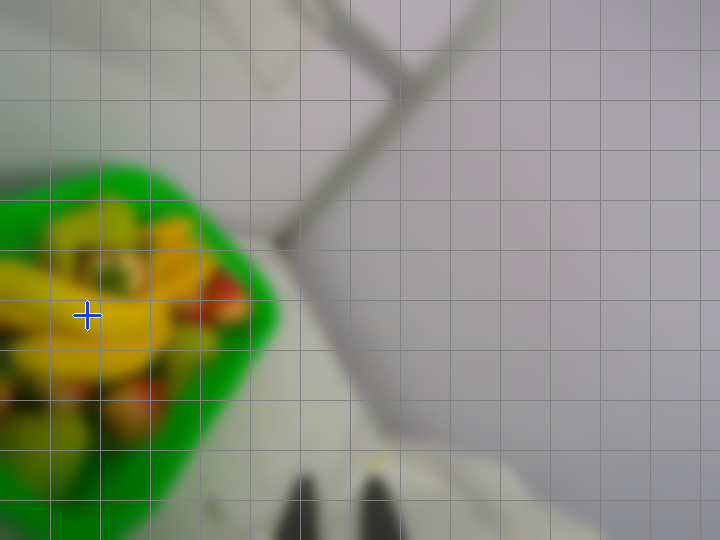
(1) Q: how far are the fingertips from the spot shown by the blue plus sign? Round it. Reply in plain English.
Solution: The distance from the fingertips to the spot shown by the blue plus sign is 37 cm.
